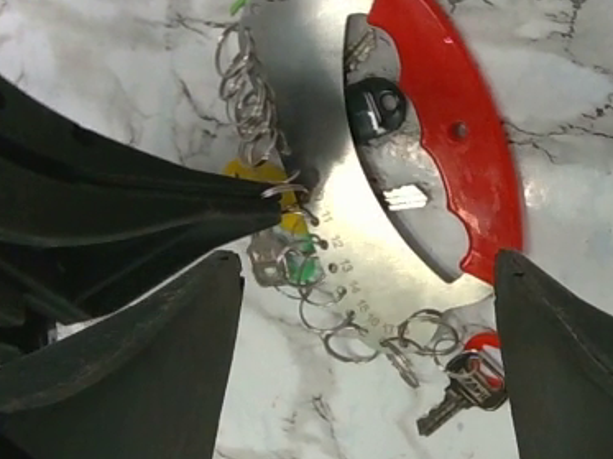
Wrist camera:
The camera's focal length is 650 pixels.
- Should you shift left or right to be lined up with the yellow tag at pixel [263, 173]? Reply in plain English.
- Left!
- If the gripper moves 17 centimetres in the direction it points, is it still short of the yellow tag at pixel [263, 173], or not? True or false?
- false
